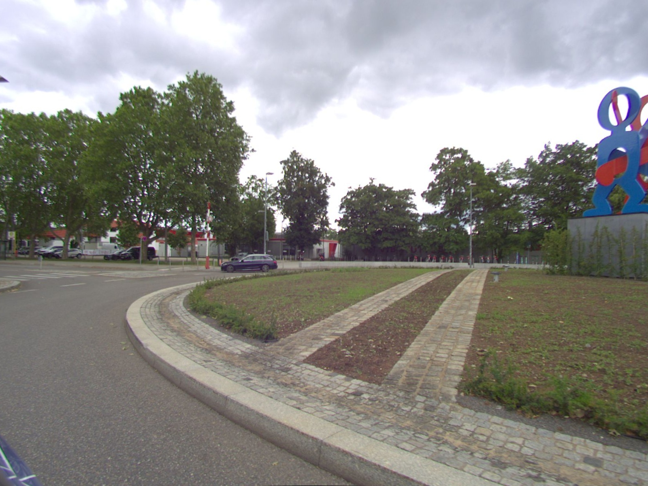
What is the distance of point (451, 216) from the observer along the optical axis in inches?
2147

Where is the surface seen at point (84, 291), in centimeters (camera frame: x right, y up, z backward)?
(-1118, -219, -1862)

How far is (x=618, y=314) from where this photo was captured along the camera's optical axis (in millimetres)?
7574

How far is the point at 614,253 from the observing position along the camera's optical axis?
15.2 m

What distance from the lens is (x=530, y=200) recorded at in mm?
49111

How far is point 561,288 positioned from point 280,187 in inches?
2033

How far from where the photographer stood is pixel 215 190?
141 feet

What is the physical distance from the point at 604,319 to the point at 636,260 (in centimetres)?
906

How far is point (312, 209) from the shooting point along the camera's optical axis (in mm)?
59940

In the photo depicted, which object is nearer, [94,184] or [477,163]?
[94,184]

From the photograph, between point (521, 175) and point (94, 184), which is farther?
point (521, 175)

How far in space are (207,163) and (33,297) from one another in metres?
27.7

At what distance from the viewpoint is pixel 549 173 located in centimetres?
4639

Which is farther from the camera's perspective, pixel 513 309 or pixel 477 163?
pixel 477 163

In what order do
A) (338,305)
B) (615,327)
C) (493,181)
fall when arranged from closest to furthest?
(615,327), (338,305), (493,181)

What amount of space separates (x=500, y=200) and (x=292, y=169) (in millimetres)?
29098

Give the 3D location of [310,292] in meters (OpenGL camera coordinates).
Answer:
(-0.40, -1.49, -12.57)

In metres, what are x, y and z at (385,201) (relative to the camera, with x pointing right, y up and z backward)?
(8.61, 5.68, -56.56)

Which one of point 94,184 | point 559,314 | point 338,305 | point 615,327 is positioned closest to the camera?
point 615,327

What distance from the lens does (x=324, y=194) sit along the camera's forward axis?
6158cm

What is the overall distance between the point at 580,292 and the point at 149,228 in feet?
155

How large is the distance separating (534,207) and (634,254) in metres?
40.5

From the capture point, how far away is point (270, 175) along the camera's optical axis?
118ft
